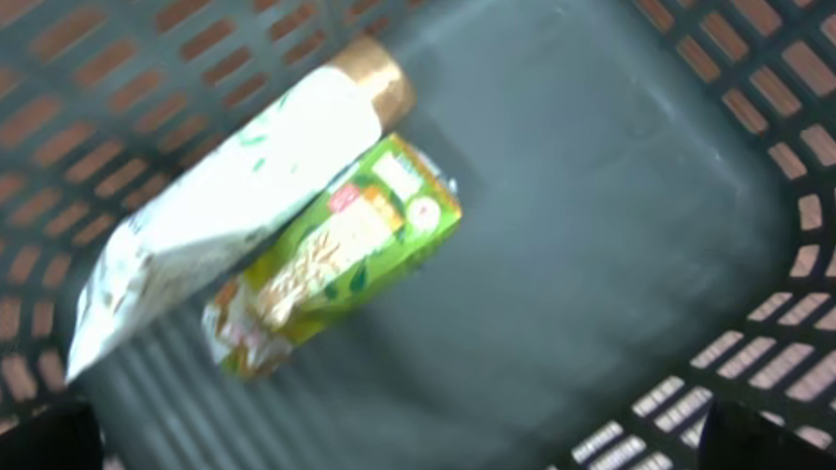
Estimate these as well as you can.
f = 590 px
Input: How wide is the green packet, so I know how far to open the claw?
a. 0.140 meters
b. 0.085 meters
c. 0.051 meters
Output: c. 0.051 meters
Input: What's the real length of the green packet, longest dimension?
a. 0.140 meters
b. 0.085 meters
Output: a. 0.140 meters
